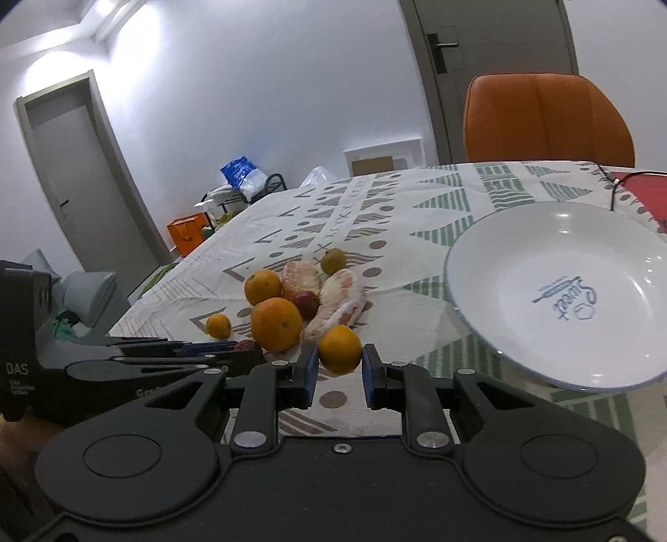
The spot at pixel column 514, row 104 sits 59.1 centimetres from the camera.
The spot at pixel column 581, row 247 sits 22.0 centimetres from the camera.
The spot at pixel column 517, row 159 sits 62.0 centimetres from the camera.
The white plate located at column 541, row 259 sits 23.6 centimetres from the camera.
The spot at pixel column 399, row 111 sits 153.1 centimetres from the camera.
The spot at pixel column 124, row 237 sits 226.0 centimetres from the camera.
